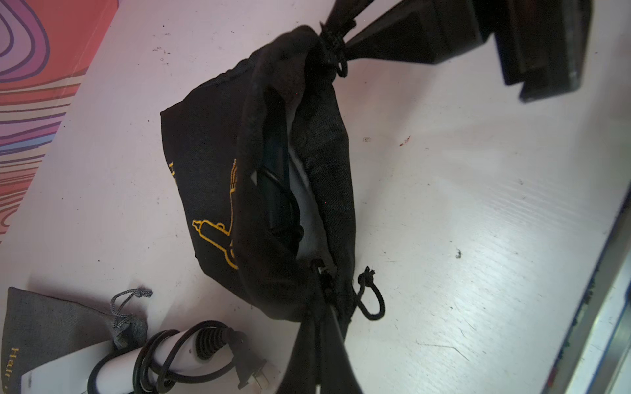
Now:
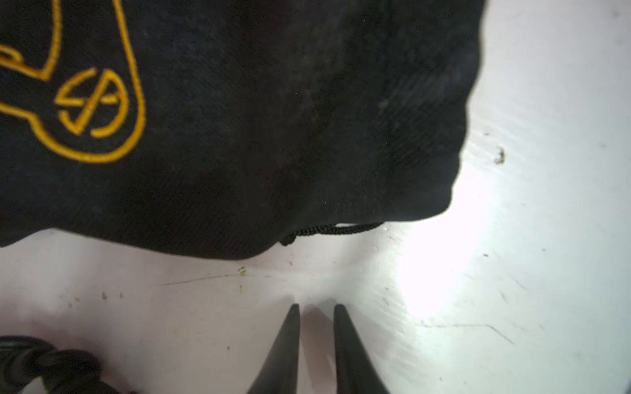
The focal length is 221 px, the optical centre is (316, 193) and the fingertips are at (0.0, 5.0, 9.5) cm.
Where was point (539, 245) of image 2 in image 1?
[482, 305]
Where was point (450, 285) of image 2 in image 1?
[431, 322]
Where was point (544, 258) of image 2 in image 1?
[485, 313]
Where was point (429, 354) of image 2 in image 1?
[420, 359]
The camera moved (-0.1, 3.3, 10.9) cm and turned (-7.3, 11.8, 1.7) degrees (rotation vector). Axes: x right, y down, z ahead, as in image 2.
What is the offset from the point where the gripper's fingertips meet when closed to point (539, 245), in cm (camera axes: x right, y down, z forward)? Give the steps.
Same point in image 1: (482, 305)
Lens distortion: small
Corrected for the turn = (482, 305) rotated by (7.3, -11.8, -1.7) degrees = (416, 258)
Disparity in x = 416 − 539 = -123 px
Pixels from centre = 416 − 316 = 100 px
Depth = (focal length × move right − pixels from centre × move ahead) ÷ disparity = (221 × (-0.1) − 100 × 10.9) ÷ (-123) = (-22.1 − 1090) ÷ (-123) = -1112.1 ÷ (-123) = 9.0 cm
Right of the camera = (x − centre x) × depth ÷ focal length = (539 − 316) × 9.0 ÷ 221 = 9.1 cm
Down from the camera = (y − centre y) × depth ÷ focal length = (245 − 193) × 9.0 ÷ 221 = 2.1 cm
Offset = (right, down, depth) − fingertips = (9.1, 2.1, 9.0) − (0.0, 5.0, 9.5) = (9.1, -2.9, -0.5) cm
Between the fingers? no
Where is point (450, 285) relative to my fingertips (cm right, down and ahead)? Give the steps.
Same point in image 1: (431, 322)
Lens distortion: small
Corrected for the turn = (431, 322) rotated by (7.3, -11.8, -1.7) degrees = (376, 276)
Disparity in x = 376 − 450 = -74 px
Pixels from centre = 376 − 316 = 60 px
Depth = (focal length × move right − pixels from centre × move ahead) ÷ disparity = (221 × (-0.1) − 60 × 10.9) ÷ (-74) = (-22.1 − 654) ÷ (-74) = -676.1 ÷ (-74) = 9.1 cm
Right of the camera ≈ 5.5 cm
Down from the camera ≈ 3.6 cm
Offset = (right, down, depth) − fingertips = (5.5, 3.6, 9.1) − (0.0, 5.0, 9.5) = (5.5, -1.4, -0.4) cm
Between the fingers? no
